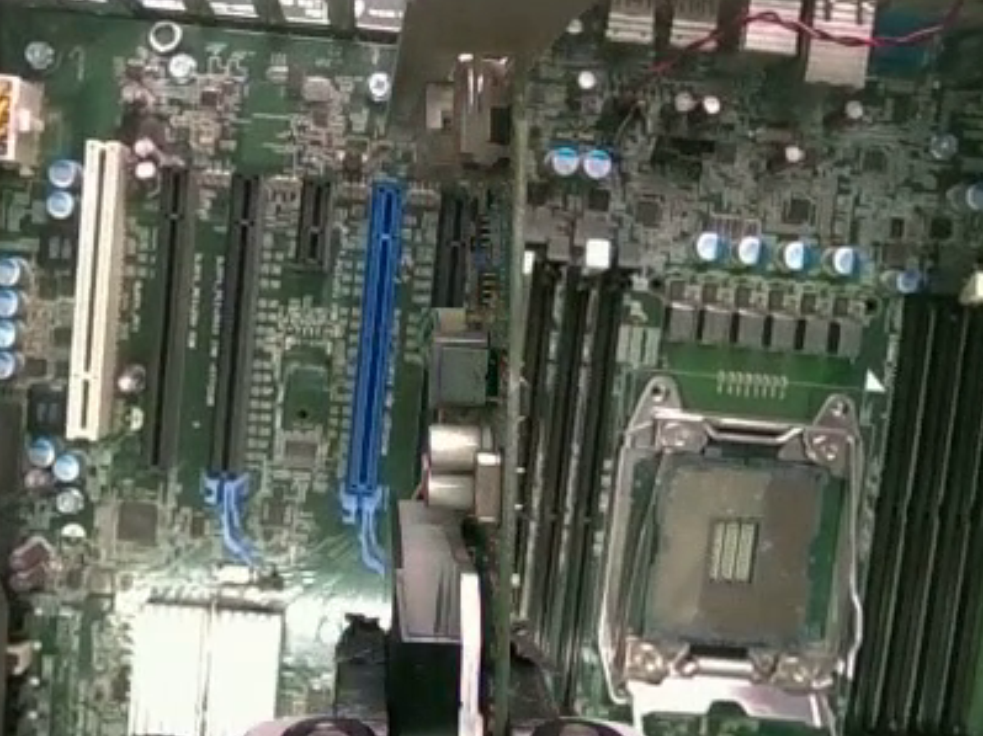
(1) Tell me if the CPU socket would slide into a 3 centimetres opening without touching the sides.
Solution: no
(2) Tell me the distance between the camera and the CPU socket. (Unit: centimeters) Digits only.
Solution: 29.9
